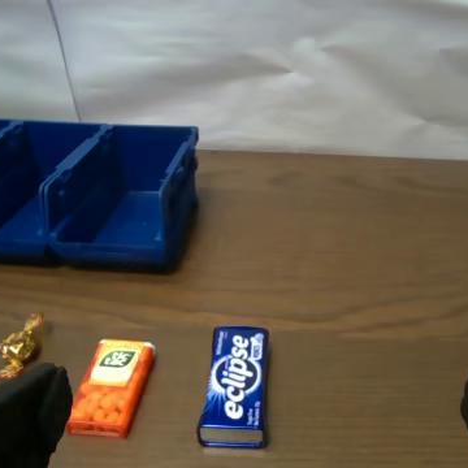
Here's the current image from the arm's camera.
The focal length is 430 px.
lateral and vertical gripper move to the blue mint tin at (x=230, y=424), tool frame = 1.0 inches left / 5.3 inches down
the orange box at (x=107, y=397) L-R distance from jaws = 4.0 inches left
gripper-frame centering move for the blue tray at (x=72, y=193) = 7.1 inches left / 2.7 inches down
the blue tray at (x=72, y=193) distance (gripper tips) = 13.1 inches
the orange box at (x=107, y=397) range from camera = 10.2 inches
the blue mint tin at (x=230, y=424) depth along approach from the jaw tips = 3.5 inches
